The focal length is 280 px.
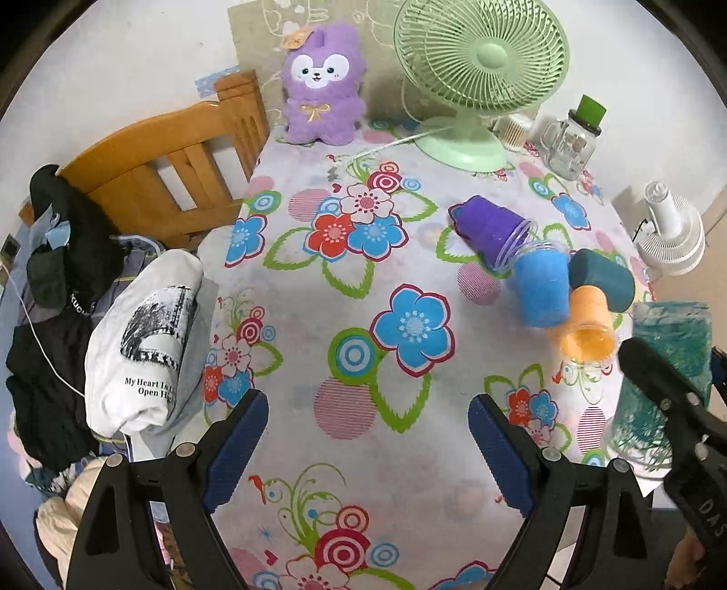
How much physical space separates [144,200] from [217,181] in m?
0.23

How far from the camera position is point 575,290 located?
26.8 cm

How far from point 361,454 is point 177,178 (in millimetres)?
690

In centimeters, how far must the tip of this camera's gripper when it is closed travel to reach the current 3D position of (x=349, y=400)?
12.9

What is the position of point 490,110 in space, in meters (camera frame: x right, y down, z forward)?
(0.164, -0.274, 0.268)

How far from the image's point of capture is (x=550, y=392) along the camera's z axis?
0.25 meters

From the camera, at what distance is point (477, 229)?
28.8 centimetres

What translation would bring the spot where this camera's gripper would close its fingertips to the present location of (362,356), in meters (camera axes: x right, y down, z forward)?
(-0.003, 0.004, 0.137)

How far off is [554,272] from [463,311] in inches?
4.33

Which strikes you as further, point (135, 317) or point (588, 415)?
point (135, 317)

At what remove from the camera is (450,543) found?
0.19 m

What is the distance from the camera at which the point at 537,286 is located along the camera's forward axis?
0.814 feet

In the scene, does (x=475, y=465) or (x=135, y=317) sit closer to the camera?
(x=475, y=465)

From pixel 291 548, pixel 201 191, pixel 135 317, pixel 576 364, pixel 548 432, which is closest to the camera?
pixel 291 548

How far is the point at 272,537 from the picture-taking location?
193mm

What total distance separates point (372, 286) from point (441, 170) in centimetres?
24.2

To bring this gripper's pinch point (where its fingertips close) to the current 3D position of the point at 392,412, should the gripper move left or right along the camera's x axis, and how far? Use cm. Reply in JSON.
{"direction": "right", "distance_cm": 2.5}

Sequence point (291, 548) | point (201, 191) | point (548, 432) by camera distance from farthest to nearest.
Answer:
point (201, 191)
point (548, 432)
point (291, 548)

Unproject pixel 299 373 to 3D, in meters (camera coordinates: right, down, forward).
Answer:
(-0.064, 0.055, 0.260)

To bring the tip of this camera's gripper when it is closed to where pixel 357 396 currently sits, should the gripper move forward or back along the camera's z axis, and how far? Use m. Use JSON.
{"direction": "forward", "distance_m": 0.122}

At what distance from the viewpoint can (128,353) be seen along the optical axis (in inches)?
12.72

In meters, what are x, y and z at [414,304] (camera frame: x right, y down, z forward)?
(0.050, -0.013, 0.291)

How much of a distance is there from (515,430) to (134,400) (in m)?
0.45

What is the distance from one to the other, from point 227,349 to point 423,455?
8.73 inches

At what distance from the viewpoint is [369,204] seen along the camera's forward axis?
347 mm

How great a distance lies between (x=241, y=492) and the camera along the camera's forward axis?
0.21m
